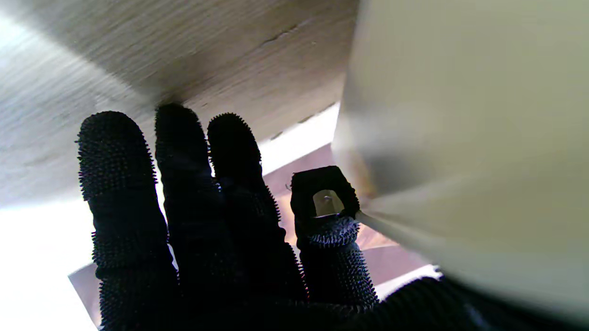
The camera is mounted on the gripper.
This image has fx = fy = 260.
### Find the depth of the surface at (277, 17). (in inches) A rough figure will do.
I'd say 3 in.

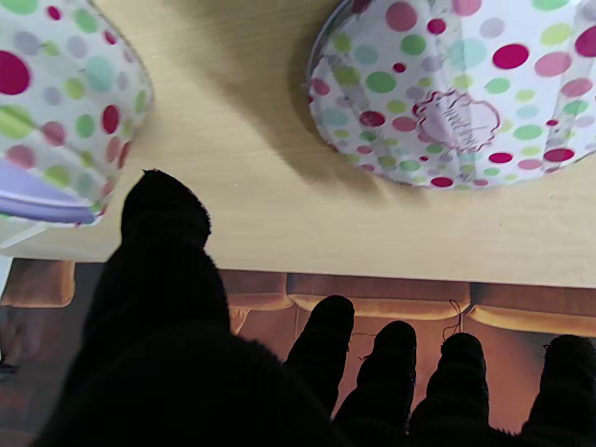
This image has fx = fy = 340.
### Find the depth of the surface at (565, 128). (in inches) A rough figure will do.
I'd say 5 in.

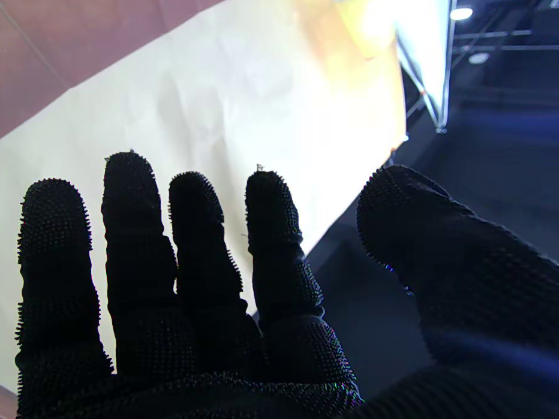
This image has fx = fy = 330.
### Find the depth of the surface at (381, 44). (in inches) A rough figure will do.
I'd say 46 in.

